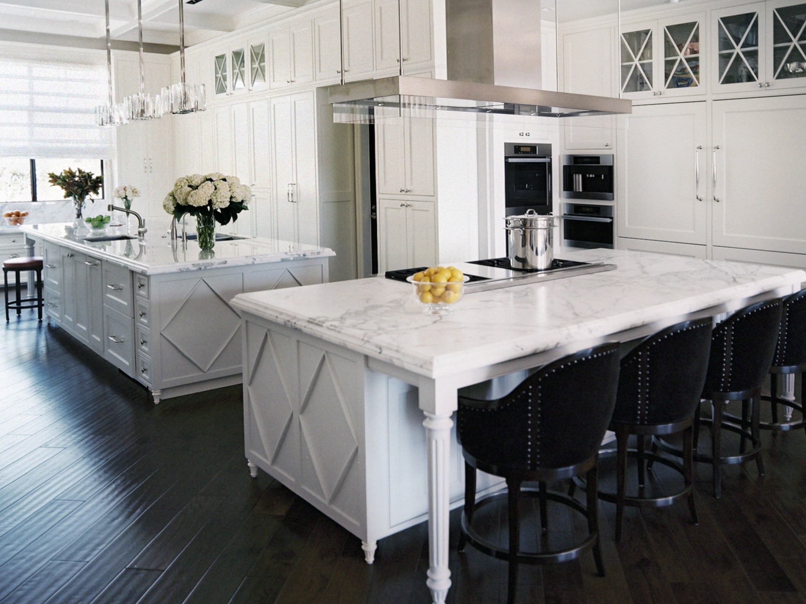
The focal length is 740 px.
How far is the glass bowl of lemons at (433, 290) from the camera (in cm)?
263.5
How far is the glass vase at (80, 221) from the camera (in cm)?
618.0
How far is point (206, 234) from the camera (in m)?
4.82
